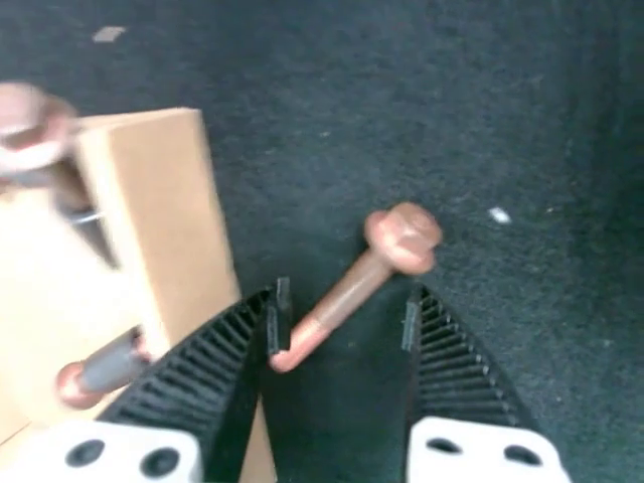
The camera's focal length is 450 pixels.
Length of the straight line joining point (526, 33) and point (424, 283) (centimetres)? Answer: About 6.8 cm apart.
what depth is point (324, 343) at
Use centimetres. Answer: It's 15.4 cm away.
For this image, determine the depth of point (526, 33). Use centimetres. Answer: Around 10.3 cm.
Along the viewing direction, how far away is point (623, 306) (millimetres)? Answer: Somewhere near 116 mm.
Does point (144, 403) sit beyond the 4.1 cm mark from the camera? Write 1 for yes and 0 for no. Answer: 1
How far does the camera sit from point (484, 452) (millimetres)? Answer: About 74 mm from the camera.
